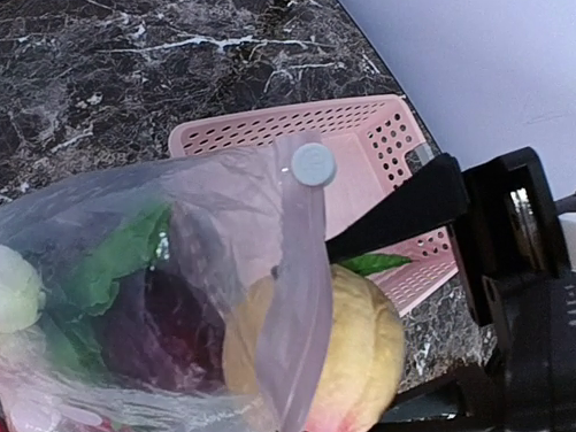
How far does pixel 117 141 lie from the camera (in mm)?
334

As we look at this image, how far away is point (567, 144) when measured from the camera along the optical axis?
0.505 meters

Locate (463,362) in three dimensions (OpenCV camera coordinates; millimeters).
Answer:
(244, 199, 482)

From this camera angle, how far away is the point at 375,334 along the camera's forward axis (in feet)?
0.436

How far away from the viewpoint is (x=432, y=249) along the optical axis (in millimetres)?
451

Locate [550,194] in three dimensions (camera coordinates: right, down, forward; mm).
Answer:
(86, -8, 110)

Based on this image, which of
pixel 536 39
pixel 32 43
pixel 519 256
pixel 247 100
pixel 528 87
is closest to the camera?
pixel 519 256

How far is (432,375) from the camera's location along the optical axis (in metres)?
0.444

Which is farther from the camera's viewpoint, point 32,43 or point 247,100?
point 247,100

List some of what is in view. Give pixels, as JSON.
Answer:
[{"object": "pinkish zipper", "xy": [304, 274]}]

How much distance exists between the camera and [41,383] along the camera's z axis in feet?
0.686

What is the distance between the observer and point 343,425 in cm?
12.6

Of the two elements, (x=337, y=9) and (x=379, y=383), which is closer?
(x=379, y=383)

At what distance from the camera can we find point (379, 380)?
0.425 ft

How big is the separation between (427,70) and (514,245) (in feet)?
1.945

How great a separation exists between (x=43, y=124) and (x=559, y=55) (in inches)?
26.05

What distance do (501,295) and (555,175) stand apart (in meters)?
0.569

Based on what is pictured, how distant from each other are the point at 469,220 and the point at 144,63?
1.169 ft
